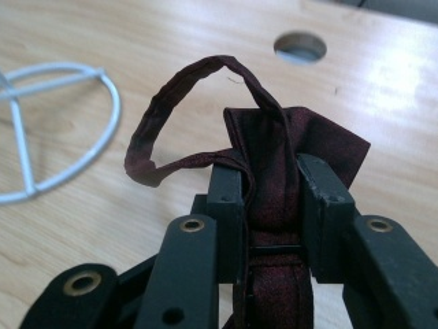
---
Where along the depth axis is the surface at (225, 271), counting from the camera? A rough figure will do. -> 3 inches
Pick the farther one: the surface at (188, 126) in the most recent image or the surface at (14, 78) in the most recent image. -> the surface at (14, 78) in the most recent image
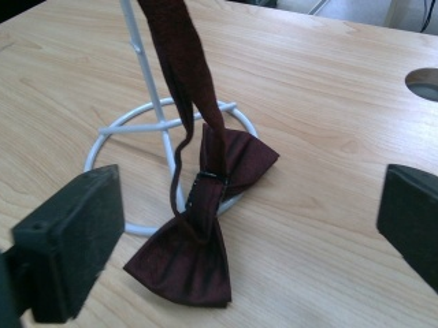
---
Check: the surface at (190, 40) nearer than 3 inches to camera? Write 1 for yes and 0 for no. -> 0
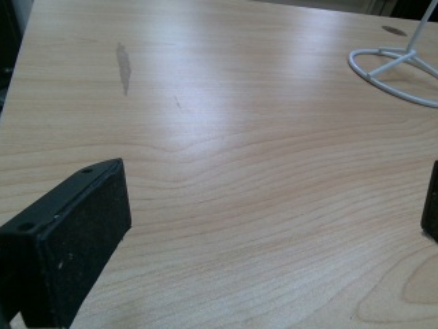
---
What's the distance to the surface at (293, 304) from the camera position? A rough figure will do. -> 5 inches
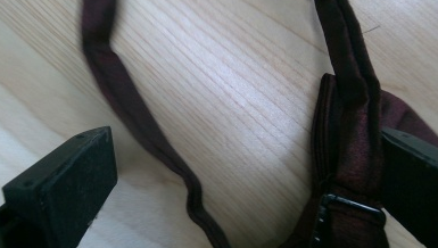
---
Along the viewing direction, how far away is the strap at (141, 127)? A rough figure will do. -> 4 inches
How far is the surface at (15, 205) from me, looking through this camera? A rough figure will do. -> 2 inches
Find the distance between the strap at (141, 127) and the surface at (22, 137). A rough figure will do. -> 2 inches
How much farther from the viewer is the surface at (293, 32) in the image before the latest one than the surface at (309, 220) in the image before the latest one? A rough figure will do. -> 9 inches
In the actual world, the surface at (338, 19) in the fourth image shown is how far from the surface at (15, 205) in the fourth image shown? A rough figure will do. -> 4 inches
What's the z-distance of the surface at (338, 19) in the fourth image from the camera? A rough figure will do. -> 4 inches
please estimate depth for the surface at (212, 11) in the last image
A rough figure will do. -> 4 inches
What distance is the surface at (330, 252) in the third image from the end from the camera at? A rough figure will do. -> 7 inches
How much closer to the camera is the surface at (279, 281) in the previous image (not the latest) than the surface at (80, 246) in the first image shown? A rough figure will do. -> 2 inches
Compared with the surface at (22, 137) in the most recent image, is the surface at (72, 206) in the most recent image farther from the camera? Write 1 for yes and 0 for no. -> 0
